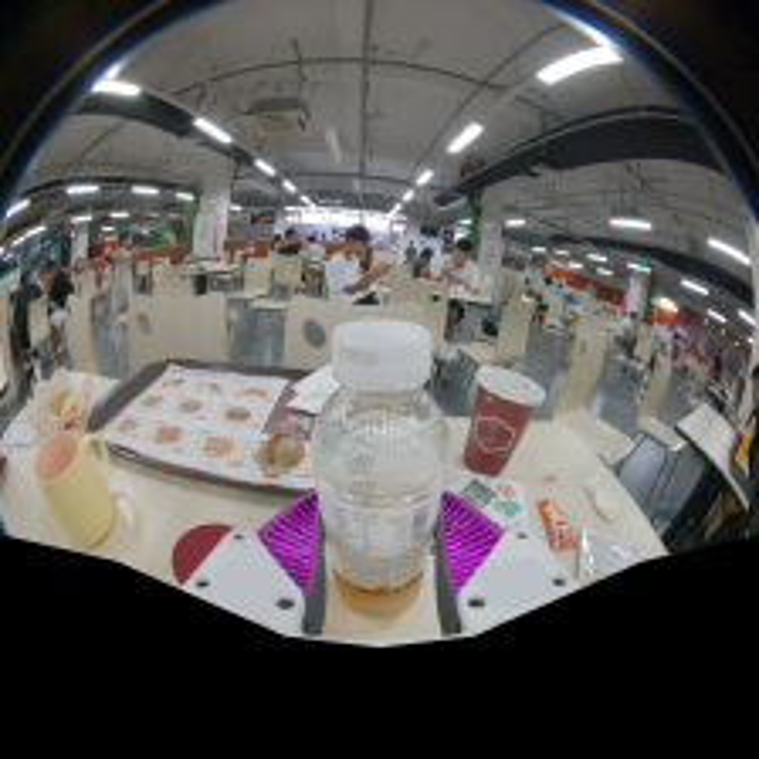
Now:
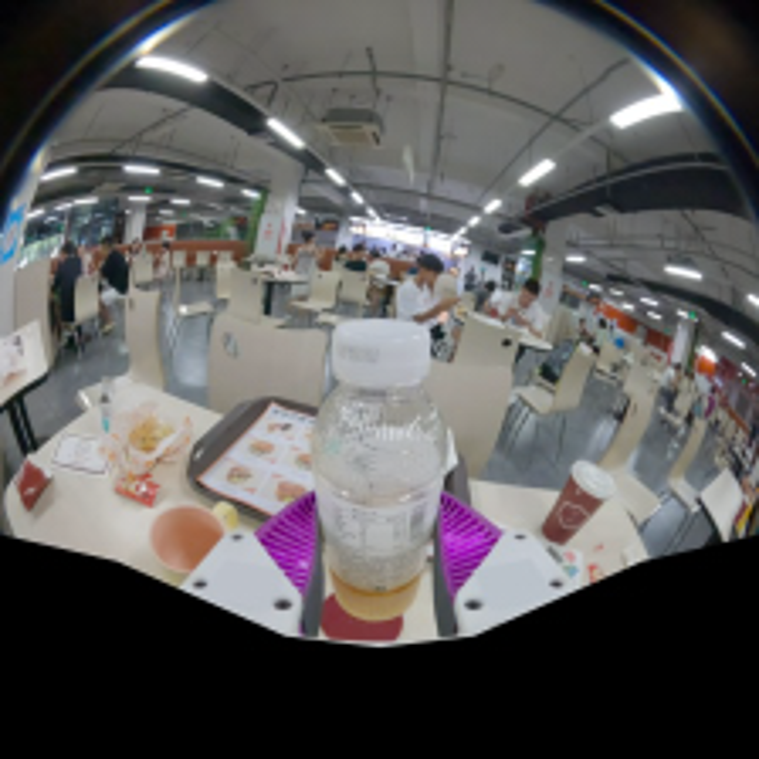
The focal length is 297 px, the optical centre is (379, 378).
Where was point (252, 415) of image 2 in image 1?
[151, 374]
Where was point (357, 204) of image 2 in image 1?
[290, 193]
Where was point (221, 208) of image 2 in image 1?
[159, 215]
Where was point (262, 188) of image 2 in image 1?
[195, 189]
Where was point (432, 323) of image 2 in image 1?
[364, 293]
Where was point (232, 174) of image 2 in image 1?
[165, 179]
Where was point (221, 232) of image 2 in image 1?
[160, 239]
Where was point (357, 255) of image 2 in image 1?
[289, 240]
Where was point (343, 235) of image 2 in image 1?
[279, 226]
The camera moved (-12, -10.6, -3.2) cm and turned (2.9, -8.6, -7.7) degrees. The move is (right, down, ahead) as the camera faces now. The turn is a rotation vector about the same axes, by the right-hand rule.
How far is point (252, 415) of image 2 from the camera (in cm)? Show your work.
In image 1: (151, 374)
Lens distortion: too large to triangulate
Depth by eye ≈ 53.1 cm
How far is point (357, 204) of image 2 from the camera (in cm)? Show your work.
In image 1: (290, 193)
Lens distortion: too large to triangulate
Depth by eye ≈ 688.6 cm
